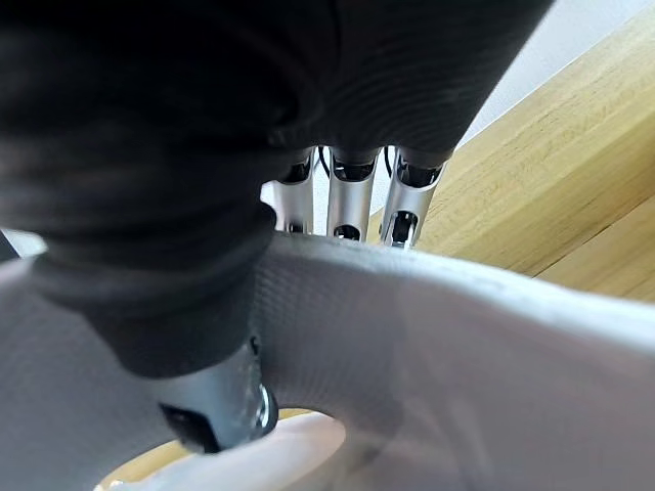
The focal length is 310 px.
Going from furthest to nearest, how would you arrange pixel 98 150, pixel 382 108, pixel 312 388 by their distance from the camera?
pixel 312 388
pixel 382 108
pixel 98 150

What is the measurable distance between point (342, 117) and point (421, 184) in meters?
0.050

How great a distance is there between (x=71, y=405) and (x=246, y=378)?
0.039 m

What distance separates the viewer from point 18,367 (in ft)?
0.209

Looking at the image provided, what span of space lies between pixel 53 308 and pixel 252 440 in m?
0.054

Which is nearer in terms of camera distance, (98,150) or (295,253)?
(98,150)

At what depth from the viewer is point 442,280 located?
0.081 meters

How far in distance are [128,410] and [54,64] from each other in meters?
0.069

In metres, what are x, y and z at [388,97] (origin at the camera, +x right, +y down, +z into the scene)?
(0.014, -0.032, 0.061)

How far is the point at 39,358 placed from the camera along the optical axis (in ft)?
0.210

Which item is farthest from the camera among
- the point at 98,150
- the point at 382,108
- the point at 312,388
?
the point at 312,388

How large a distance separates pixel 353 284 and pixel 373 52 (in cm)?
5.1

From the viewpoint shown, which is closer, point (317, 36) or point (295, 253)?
point (317, 36)

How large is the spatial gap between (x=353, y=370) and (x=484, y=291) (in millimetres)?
42

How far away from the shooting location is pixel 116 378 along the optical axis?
6.9 cm

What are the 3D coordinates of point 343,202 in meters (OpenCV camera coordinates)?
(0.008, -0.019, 0.108)

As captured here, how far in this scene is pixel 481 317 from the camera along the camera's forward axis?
0.081 meters

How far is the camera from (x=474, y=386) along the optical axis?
8.4 centimetres

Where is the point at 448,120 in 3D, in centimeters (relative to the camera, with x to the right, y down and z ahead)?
(2.9, -3.1, 6.9)

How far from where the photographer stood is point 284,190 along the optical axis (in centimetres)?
10.8

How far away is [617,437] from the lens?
0.238ft

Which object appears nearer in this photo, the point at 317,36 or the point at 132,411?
the point at 317,36

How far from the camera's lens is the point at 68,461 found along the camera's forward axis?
0.071 m
